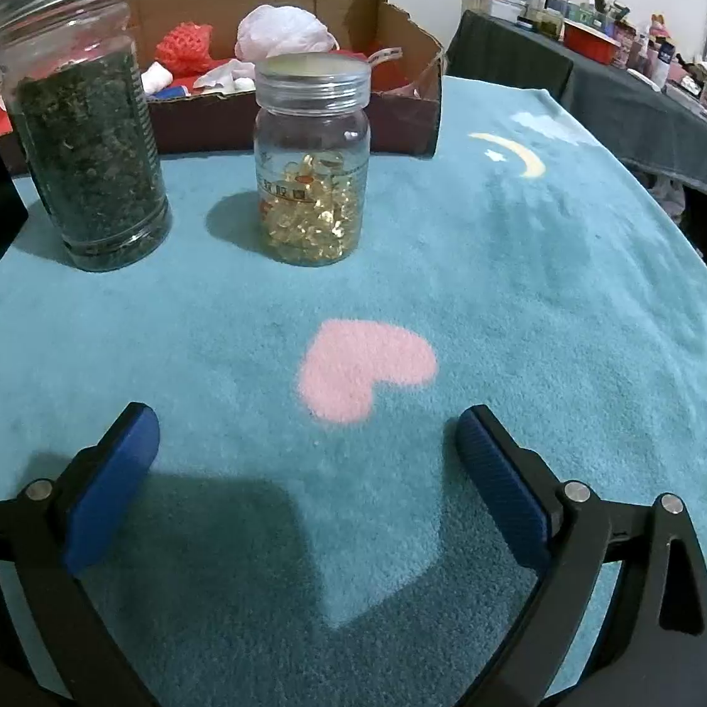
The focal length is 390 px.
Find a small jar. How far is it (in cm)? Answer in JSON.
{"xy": [313, 134], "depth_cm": 11.7}
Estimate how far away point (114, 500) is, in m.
0.077
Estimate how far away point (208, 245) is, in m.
0.165
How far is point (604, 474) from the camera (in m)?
0.092
